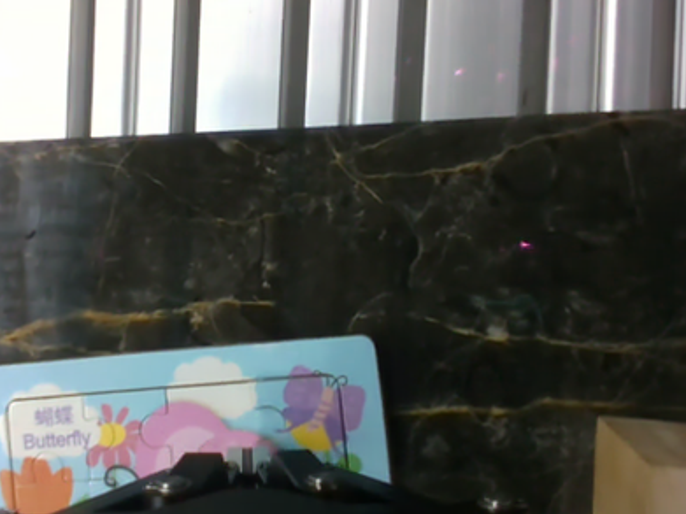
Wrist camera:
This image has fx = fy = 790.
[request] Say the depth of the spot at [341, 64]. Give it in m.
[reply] 0.274
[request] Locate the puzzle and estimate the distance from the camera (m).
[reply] [169, 409], 0.273 m
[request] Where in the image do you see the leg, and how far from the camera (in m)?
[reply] No leg in view.
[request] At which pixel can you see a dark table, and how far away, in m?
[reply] [221, 234], 0.276 m
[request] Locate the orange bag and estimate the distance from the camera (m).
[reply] Not found.
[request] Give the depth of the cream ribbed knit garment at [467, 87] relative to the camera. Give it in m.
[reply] Not visible.
